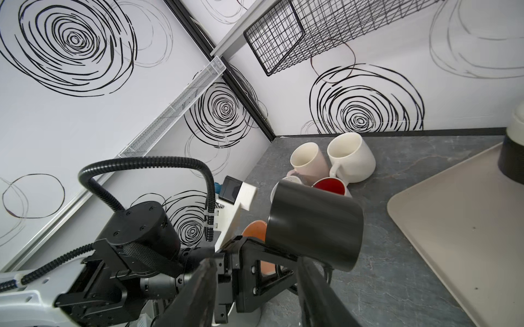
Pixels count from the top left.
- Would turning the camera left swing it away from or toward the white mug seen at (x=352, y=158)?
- away from
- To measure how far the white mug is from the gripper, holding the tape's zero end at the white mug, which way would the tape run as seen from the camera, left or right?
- left
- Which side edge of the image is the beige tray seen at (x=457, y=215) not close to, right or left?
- left
